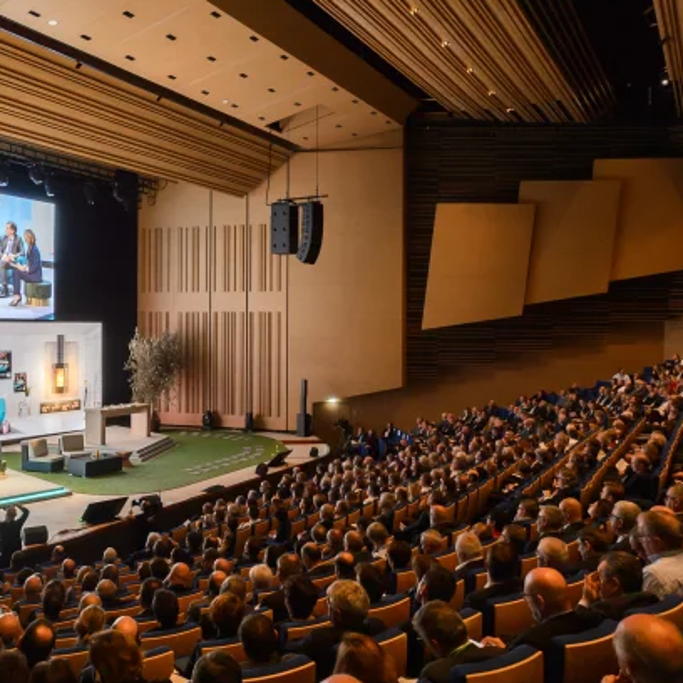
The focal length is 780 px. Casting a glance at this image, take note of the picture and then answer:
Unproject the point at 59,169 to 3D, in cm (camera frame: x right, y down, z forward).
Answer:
(-687, -418, 1825)

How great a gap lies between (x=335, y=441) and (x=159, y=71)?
10844mm

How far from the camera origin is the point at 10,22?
1043 centimetres

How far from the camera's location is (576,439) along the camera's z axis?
33.8 feet

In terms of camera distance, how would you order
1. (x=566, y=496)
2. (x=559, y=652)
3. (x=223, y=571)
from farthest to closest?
(x=566, y=496), (x=223, y=571), (x=559, y=652)

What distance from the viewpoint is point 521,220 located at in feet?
59.0

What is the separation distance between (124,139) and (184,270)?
21.8 feet

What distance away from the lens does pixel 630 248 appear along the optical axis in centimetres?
1757

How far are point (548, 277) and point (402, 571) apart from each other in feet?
46.3

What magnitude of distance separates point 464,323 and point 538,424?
695cm

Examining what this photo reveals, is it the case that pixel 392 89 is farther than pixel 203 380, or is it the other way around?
pixel 203 380

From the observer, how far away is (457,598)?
4.13 m

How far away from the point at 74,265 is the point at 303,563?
52.1 feet

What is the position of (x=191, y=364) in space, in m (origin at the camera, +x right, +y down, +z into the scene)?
(-4.26, 0.64, 21.70)

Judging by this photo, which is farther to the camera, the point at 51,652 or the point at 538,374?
the point at 538,374

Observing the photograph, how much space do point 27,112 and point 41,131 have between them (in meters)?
1.20

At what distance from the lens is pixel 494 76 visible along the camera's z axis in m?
15.4

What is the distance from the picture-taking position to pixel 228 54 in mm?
12740

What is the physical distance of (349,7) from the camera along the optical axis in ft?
38.2

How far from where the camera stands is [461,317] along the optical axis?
18.5 meters

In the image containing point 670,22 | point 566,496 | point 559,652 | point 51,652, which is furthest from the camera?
point 670,22

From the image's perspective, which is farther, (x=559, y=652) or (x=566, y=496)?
(x=566, y=496)

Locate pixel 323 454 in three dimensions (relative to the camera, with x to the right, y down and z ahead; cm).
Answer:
(-43, 262, 1808)
